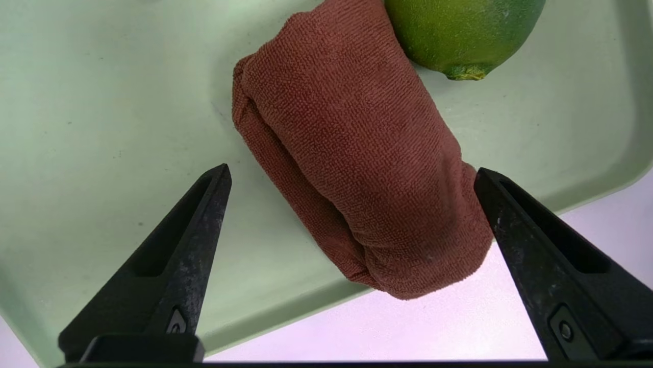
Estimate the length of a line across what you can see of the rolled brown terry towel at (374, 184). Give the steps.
Physical size: about 12.3 cm
Edge pixels: (285, 22), (433, 290)
Apparent size = sqrt((433 - 285)^2 + (290 - 22)^2) = 306 px
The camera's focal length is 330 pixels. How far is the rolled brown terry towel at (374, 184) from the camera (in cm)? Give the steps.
Depth = focal length * physical size / apparent size = 330 * 12.3 / 306 = 13.3 cm
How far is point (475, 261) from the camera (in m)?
0.141
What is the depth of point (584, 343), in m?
0.070
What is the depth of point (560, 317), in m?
0.077
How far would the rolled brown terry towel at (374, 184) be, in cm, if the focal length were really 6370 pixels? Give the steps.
Depth = focal length * physical size / apparent size = 6370 * 12.3 / 306 = 256.0 cm
